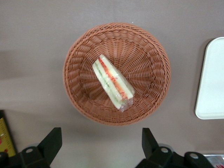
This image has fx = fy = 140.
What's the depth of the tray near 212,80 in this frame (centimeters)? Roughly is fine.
42 cm
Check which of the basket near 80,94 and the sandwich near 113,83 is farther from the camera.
the basket
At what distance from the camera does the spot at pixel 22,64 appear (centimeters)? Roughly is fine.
42 cm
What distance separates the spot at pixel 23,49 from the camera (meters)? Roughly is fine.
0.40 m
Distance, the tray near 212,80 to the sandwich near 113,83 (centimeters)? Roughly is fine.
33 cm
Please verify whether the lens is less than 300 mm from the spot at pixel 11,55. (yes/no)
no
